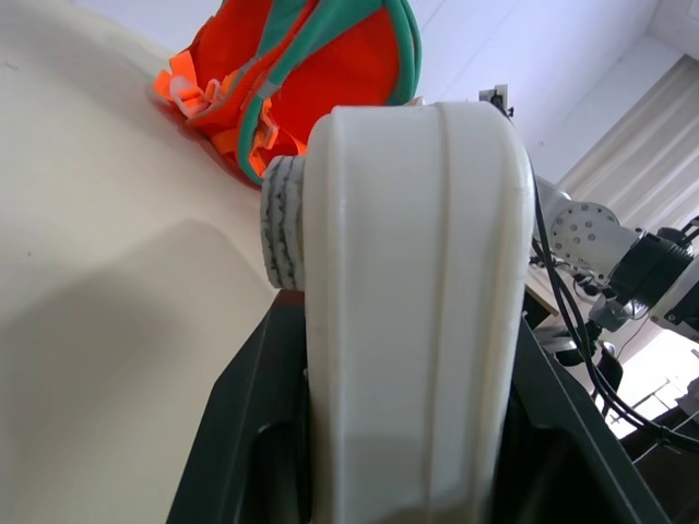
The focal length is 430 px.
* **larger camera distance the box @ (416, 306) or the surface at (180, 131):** surface at (180, 131)
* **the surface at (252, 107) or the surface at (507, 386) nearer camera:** surface at (507, 386)
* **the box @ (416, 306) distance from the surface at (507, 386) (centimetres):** 1.8
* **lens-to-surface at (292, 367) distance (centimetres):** 6.5
